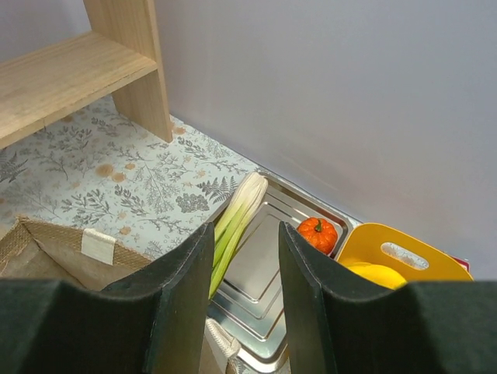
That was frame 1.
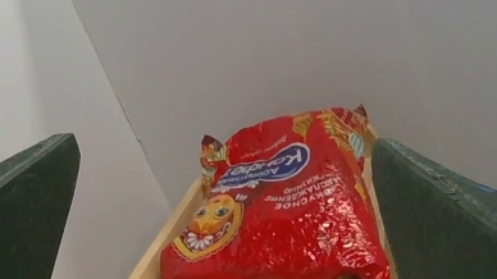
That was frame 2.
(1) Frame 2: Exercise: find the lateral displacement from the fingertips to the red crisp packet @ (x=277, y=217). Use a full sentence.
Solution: Lining my fingers up with the red crisp packet @ (x=277, y=217) takes a sideways move of 0.041m right.
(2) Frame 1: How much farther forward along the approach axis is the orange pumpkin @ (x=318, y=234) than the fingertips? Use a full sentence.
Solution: Depth-wise, along the approach, the orange pumpkin @ (x=318, y=234) lies in front of the fingers by 0.225m.
